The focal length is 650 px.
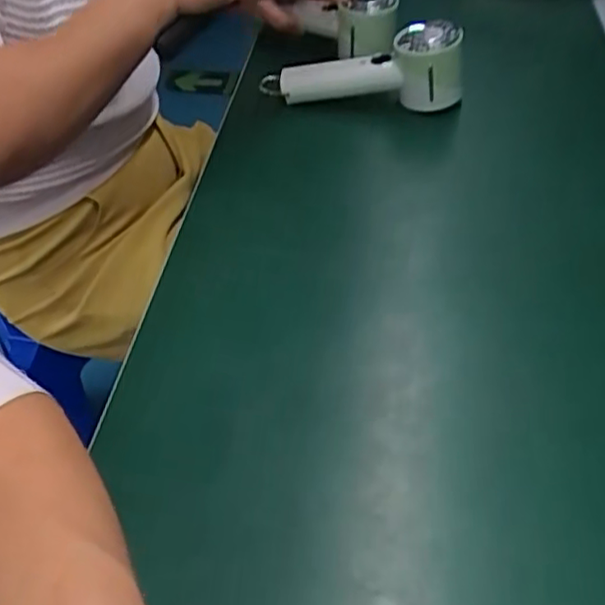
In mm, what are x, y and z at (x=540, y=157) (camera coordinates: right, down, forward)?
(198, -120, 536)

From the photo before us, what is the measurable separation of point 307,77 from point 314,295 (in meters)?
0.282

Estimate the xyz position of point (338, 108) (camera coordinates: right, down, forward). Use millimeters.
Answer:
(35, -192, 639)

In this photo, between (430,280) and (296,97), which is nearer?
(430,280)

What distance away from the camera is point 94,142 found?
650mm

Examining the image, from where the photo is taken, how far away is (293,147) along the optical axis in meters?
0.617

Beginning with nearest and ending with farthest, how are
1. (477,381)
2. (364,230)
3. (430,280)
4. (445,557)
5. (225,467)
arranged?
(445,557)
(225,467)
(477,381)
(430,280)
(364,230)

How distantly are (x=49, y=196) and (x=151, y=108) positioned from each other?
0.655 feet

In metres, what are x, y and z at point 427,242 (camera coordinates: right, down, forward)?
(0.097, -0.047, 0.500)

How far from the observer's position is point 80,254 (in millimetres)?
740

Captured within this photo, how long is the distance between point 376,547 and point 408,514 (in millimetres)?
28

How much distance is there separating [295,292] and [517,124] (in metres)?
0.265

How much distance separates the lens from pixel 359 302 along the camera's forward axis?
1.549 feet

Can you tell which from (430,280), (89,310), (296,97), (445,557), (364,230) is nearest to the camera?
(445,557)

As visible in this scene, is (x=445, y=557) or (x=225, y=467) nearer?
(x=445, y=557)

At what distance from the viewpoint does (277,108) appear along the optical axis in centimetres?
64.3

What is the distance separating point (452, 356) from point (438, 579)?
14.7 cm

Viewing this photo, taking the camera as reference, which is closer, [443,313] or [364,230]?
[443,313]

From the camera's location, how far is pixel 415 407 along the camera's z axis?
0.409 m

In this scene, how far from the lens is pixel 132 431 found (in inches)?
15.29

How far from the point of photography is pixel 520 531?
350 millimetres

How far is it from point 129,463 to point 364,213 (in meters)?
0.279

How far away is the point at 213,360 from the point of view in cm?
45.8
